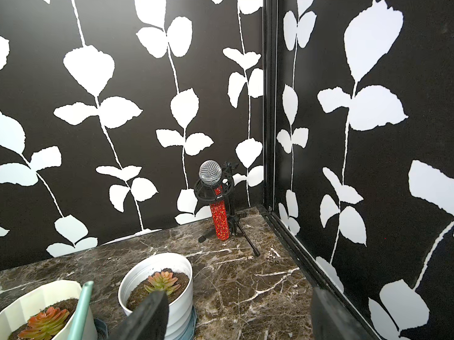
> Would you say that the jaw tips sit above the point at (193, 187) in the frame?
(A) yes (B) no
B
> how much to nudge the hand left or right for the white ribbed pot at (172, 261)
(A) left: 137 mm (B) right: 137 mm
A
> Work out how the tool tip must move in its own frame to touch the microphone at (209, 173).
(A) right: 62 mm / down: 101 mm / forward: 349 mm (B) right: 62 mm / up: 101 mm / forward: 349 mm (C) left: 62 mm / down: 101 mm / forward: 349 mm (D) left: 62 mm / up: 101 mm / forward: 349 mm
C
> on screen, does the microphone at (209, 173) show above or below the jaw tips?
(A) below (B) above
B
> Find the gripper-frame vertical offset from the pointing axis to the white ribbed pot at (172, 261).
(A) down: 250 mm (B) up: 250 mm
A
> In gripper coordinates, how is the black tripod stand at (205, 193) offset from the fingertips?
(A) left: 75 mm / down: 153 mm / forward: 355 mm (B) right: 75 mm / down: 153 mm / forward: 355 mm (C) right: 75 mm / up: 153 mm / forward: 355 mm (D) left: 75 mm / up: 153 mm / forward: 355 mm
A
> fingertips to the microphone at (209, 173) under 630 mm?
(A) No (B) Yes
B
